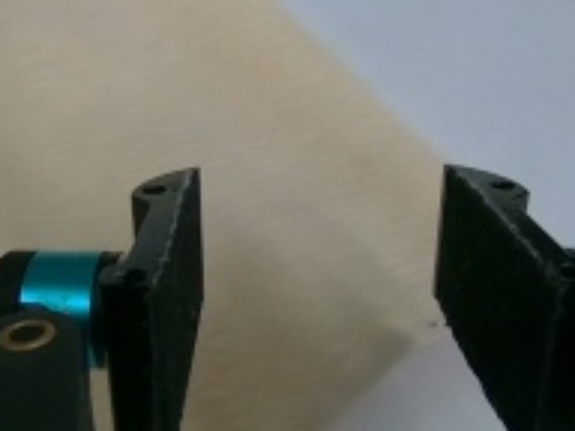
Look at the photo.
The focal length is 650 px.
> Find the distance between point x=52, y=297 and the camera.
Approx. 7.7 centimetres.
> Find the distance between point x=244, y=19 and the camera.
Approx. 20.3 centimetres.
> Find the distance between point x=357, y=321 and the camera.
Approx. 15.8 centimetres.
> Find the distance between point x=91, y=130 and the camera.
Approx. 18.2 centimetres.
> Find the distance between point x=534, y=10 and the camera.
Approx. 20.7 centimetres.
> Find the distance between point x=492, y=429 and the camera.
Approx. 14.7 centimetres.
